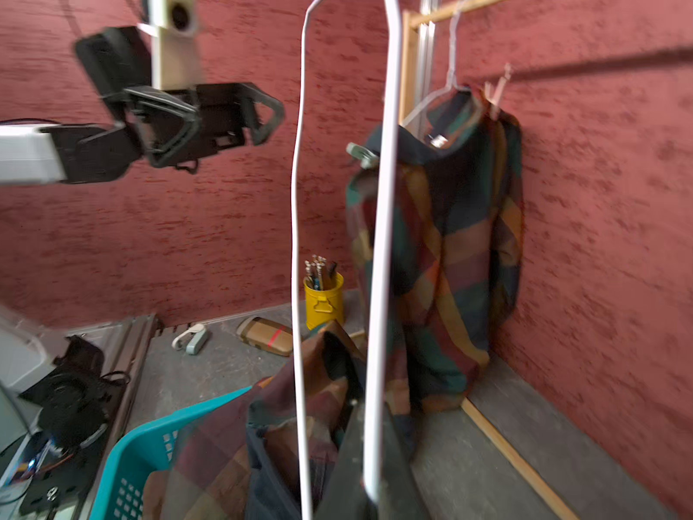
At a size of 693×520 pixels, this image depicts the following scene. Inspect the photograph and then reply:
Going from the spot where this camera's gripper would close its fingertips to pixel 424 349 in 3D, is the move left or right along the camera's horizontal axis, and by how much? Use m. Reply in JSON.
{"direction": "right", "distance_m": 0.131}

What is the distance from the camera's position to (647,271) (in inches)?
14.57

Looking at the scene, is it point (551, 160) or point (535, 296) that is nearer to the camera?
point (551, 160)

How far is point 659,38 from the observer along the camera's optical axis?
32.3cm

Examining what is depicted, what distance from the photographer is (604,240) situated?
414 millimetres

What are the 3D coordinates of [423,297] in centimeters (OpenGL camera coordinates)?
(13.5, -6.0, -49.6)

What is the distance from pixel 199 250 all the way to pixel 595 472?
34.76 inches

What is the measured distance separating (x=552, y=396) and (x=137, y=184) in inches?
37.22

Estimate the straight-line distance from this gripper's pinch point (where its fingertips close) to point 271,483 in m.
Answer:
0.237

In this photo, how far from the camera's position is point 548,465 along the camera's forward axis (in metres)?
0.441

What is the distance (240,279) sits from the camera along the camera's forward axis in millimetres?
823

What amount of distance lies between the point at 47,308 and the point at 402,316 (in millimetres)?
787

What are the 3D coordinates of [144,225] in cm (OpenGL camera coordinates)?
(-45.4, 7.3, -69.6)

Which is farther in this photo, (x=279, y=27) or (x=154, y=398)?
(x=279, y=27)

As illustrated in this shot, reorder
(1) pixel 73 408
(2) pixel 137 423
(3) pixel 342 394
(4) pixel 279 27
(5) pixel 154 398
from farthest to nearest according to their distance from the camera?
(4) pixel 279 27
(5) pixel 154 398
(2) pixel 137 423
(1) pixel 73 408
(3) pixel 342 394

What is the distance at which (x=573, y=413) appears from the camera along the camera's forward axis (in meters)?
0.506

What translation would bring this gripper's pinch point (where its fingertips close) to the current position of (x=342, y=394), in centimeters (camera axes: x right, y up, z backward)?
(-1.1, -11.4, -28.8)

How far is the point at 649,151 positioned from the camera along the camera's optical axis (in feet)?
1.145

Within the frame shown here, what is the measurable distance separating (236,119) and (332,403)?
1.125ft

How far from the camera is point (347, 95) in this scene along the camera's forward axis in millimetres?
724

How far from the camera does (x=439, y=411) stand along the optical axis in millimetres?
520

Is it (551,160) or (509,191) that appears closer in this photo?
(551,160)

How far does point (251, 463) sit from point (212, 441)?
76 millimetres

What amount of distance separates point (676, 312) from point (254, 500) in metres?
0.543

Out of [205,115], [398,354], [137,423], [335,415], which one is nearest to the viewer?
[205,115]

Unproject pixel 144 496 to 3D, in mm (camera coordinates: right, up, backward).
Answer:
(-232, -255, -360)

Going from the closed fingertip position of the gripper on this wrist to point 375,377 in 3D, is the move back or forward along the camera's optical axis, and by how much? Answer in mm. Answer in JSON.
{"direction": "back", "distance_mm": 23}
